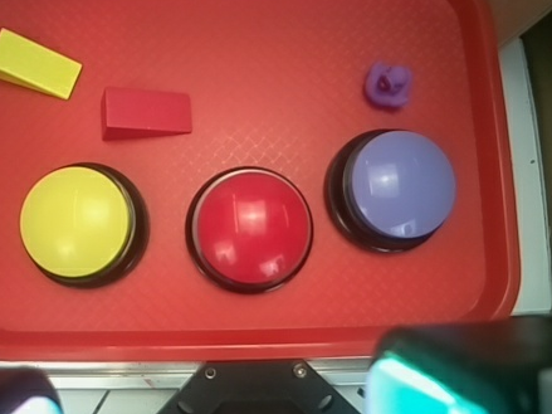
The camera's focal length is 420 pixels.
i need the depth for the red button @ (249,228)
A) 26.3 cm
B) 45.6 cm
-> A) 26.3 cm
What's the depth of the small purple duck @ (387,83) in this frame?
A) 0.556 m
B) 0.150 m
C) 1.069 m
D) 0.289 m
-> D) 0.289 m
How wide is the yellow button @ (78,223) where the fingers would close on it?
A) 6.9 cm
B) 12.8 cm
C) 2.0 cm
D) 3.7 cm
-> A) 6.9 cm
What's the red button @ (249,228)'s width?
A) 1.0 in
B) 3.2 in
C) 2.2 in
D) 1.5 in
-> B) 3.2 in
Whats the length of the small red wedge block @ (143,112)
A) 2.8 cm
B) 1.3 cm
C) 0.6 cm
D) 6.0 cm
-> D) 6.0 cm
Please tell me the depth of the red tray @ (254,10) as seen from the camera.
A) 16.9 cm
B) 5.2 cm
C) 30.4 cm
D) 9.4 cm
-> C) 30.4 cm
